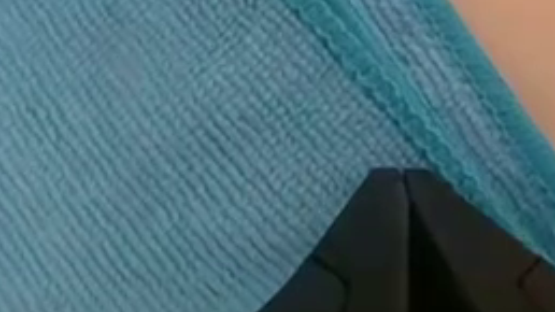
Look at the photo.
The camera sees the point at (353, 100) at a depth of 11.8 cm.
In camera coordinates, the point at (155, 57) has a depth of 12.7 cm.
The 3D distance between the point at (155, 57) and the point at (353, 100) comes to 3.7 cm.
